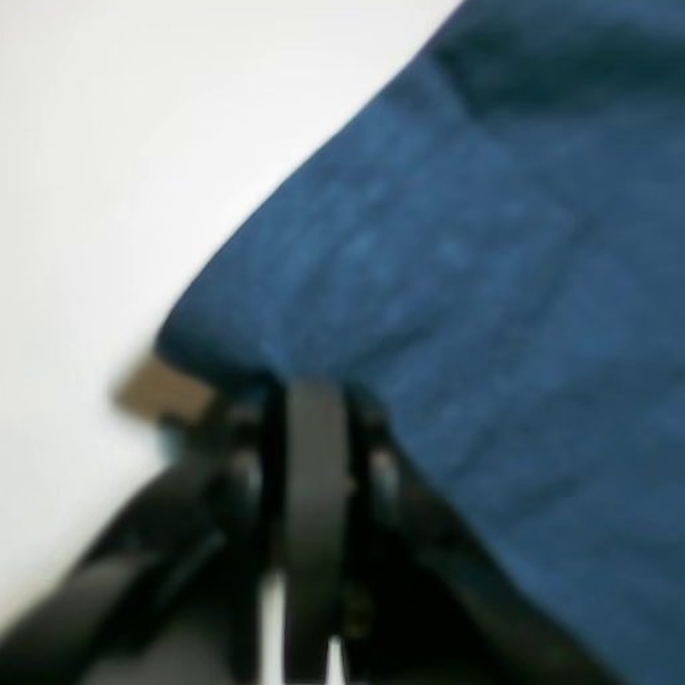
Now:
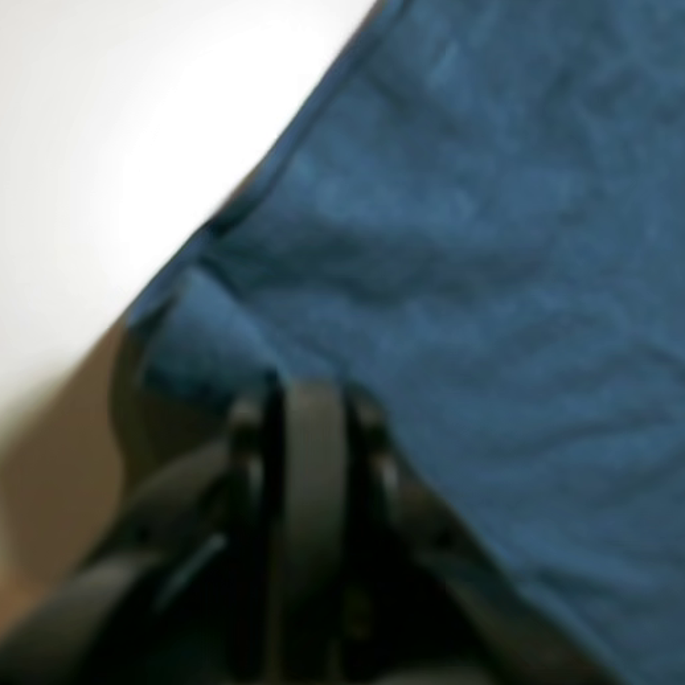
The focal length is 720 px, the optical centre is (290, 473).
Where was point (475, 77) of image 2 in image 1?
[490, 431]
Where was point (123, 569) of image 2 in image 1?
on the gripper
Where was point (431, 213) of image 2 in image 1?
hidden
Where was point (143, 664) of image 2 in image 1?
on the gripper
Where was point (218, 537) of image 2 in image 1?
on the gripper
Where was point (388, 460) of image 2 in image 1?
on the gripper
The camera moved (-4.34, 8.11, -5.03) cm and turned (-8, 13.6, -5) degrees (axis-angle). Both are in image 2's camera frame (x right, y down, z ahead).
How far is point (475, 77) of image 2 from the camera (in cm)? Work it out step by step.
Same point in image 1: (490, 431)
Lens distortion: small
Corrected for the turn = (490, 431) rotated by (8, -13.6, 5) degrees = (323, 342)
Parallax in y = 342 - 77 = 265 px
Pixels from centre = 342 - 473 = -131 px
Depth = (focal length · move down - pixels from centre · move ahead) / parallax = (720 · 8.11 - (-131) · (-5.03)) / 265 = (5839.2 - 658.93) / 265 = 5180.27 / 265 = 19.5 cm
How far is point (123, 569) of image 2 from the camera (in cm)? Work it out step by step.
Same point in image 1: it moves with the camera, so can't triangulate
Depth ≈ 8.1 cm
